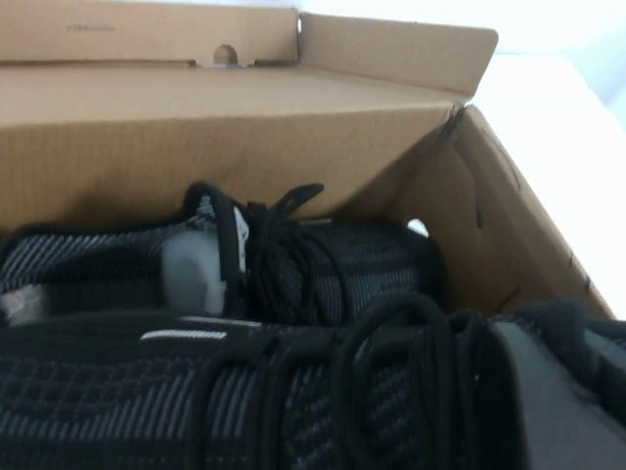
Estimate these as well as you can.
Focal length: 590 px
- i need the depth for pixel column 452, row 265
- It's about 36.3 cm away.
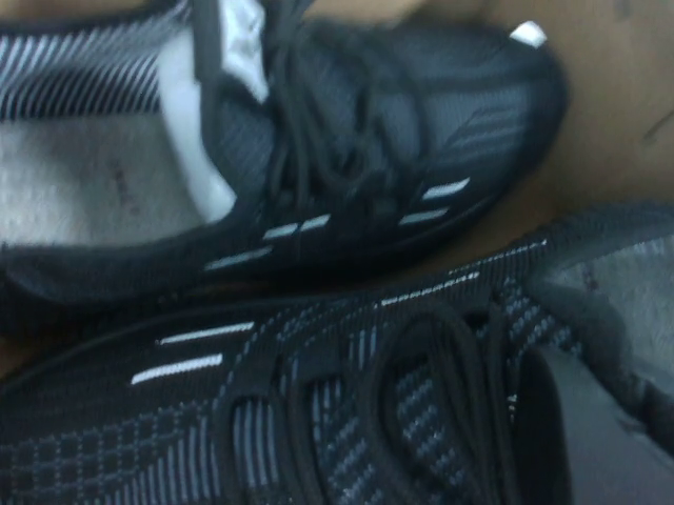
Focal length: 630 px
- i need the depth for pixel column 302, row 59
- It's about 18.5 cm away.
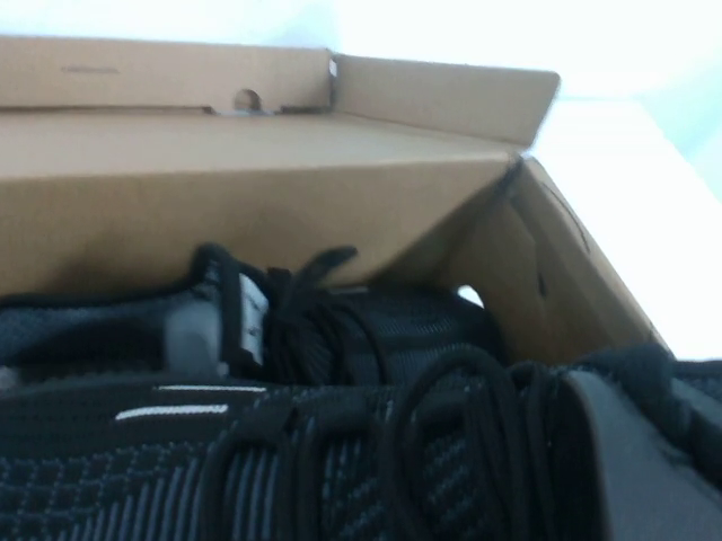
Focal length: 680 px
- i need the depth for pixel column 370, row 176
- It's about 29.1 cm away.
